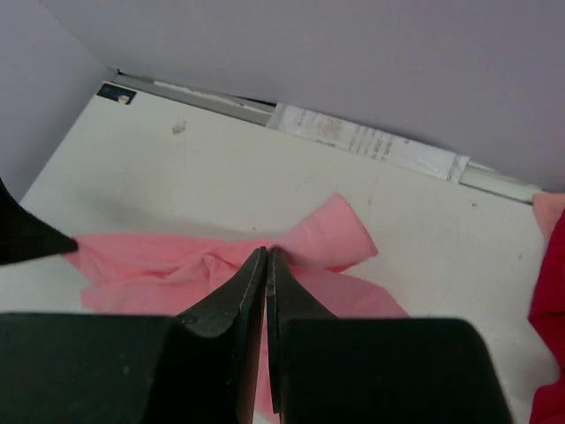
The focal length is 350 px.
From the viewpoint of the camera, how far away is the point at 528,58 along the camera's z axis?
0.316m

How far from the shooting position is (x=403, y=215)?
0.470m

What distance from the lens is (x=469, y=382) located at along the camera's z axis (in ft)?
0.096

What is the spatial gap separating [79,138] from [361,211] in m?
0.607

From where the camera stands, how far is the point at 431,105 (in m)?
0.432

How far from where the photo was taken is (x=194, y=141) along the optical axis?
24.57 inches

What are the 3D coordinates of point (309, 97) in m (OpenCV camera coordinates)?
(0.042, -0.189, 0.547)

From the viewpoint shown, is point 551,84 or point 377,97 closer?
point 551,84

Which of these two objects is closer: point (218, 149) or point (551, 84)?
point (551, 84)

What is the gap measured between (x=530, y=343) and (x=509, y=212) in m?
0.156

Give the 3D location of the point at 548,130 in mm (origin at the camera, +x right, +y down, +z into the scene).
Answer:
(295, -97, 379)

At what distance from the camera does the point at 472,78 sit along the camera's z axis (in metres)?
0.365

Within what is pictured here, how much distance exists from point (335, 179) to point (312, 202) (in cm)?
5.0

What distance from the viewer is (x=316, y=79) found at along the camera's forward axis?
1.631ft

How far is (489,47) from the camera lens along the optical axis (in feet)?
1.064

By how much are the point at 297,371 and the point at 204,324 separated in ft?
0.141

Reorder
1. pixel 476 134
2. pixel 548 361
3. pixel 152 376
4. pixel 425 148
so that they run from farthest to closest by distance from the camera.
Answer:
pixel 425 148 → pixel 476 134 → pixel 548 361 → pixel 152 376

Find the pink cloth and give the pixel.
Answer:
[340, 233]
